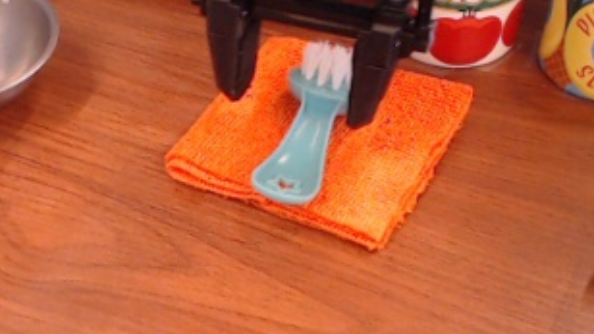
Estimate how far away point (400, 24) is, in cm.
45.5
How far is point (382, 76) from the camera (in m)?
0.468
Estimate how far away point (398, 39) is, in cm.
45.7
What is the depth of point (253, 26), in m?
0.500
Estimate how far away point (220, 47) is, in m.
0.488
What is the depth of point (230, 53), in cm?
48.8
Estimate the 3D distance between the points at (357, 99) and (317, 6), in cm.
4.1
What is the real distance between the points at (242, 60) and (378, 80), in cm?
6.2
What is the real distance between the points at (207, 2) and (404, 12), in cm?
8.3
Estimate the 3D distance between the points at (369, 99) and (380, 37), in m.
0.029
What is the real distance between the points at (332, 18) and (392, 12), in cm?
2.5
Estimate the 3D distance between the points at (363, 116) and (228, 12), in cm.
7.0
